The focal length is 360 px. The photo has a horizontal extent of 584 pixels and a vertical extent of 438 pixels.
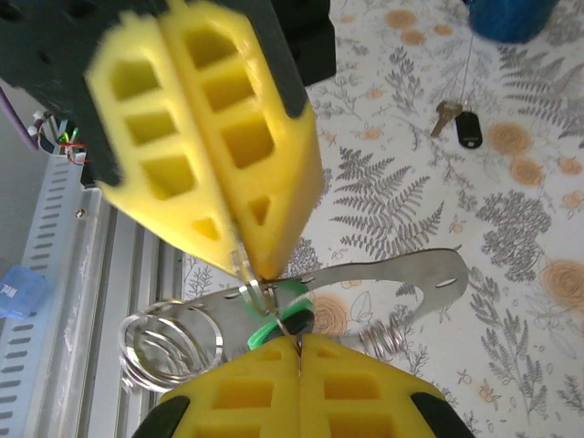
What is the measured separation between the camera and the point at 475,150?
0.341 meters

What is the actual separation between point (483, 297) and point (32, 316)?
0.374m

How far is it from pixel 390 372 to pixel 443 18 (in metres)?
0.492

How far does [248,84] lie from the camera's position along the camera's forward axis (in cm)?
8.2

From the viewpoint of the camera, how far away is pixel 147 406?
0.263 meters

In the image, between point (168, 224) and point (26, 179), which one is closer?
point (168, 224)

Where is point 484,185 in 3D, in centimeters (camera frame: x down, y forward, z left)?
(-3.0, 32.1, -17.3)

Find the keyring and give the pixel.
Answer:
[254, 294]

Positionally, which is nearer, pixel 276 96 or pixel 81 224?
pixel 276 96

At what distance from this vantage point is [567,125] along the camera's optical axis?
344 mm

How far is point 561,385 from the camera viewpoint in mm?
241

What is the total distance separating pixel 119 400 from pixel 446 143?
36.1 centimetres

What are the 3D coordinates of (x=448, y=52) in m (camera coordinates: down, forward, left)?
(-0.193, 0.409, -0.178)

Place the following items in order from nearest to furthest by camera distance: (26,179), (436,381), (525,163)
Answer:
(436,381) < (525,163) < (26,179)

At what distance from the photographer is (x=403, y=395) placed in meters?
0.063

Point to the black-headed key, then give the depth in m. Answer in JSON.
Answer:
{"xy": [467, 129], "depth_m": 0.350}

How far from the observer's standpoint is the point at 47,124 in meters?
0.412

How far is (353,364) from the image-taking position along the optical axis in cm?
7.4

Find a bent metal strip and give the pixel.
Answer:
[415,274]

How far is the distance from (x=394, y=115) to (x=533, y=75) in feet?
0.525

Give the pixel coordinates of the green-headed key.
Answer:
(262, 337)
